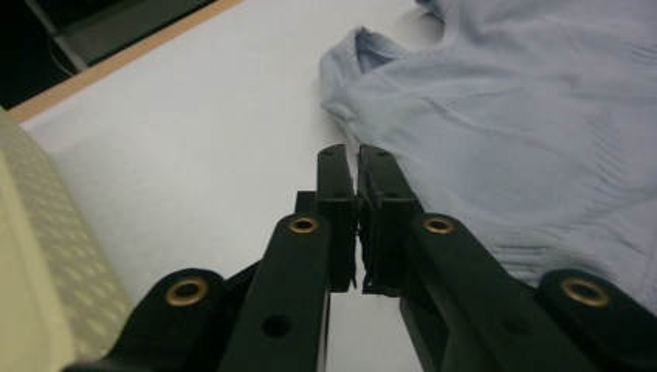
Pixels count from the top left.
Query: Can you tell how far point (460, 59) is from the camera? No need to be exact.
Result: approximately 9 inches
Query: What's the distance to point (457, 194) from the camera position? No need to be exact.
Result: approximately 7 inches
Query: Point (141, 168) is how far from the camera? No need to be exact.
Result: approximately 10 inches
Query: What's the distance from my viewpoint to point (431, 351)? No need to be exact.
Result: approximately 3 inches
